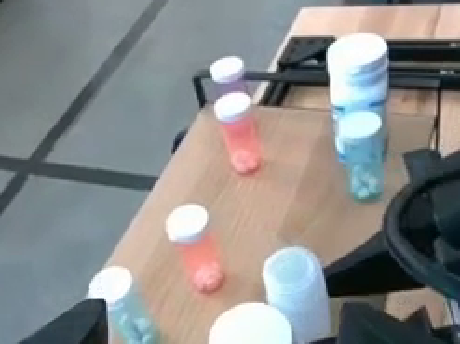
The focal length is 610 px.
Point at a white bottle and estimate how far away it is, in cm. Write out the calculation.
Pixel: (358, 54)
Opposite edges: (330, 85), (388, 79)
Size in the image = √((388 - 330)² + (85 - 79)²) = 58 px
Actual size ≈ 3.7 cm
Distance = focal length × actual size / size in the image = 610 × 3.7 / 58 = 38.9 cm
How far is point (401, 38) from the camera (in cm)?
76.8
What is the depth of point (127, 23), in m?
2.787
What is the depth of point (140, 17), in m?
2.781
